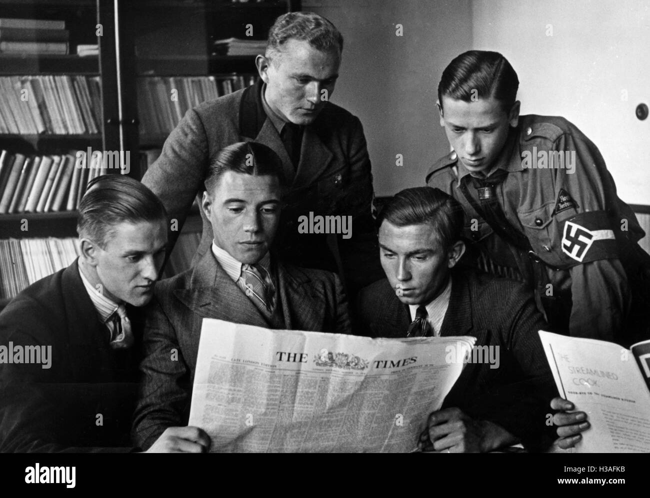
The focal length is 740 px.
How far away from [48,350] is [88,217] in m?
0.29

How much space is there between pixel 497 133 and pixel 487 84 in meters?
0.11

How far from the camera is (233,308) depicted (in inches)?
62.5

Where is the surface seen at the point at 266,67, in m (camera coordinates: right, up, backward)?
(-0.13, 0.40, -1.62)

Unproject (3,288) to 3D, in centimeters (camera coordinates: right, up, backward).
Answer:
(-68, -8, -157)

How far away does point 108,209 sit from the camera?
1.56 metres

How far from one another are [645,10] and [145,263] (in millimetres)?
1319

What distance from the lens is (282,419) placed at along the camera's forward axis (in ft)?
5.11

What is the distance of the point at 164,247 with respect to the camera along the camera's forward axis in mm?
1573

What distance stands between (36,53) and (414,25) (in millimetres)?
842

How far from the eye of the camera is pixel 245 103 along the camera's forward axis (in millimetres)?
1618

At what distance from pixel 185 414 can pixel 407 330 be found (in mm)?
519

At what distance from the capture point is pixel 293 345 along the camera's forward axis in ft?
5.06

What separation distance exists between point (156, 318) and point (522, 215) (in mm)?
865

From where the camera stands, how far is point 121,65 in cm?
161

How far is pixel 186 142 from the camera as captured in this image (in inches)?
63.0

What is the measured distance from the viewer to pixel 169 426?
5.11ft

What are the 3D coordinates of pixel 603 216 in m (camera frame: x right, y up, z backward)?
(0.66, 0.08, -1.75)
